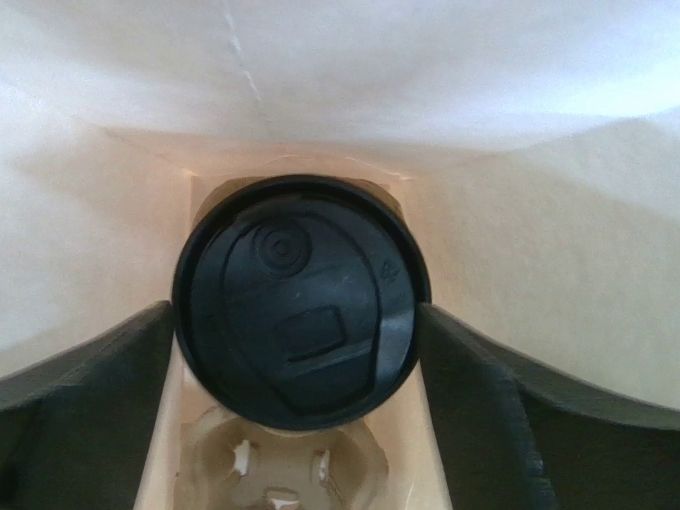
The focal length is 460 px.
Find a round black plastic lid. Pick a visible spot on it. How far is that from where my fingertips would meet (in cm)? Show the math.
Where the fingertips would meet: pixel (295, 318), depth ~ 14.9 cm
Round black plastic lid: pixel (302, 284), depth ~ 14.6 cm
Forward = object depth - fingertip depth = 14.6 - 14.9 = -0.3 cm
Right of the fingertips ~ 0.2 cm
Down from the fingertips ~ -1.1 cm
Total distance = sqrt(forward**2 + right**2 + down**2) = sqrt((-0.3)**2 + 0.2**2 + (-1.1)**2) = 1.2 cm
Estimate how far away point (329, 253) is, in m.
0.145
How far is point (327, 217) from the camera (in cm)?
14.4
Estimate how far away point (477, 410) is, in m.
0.100
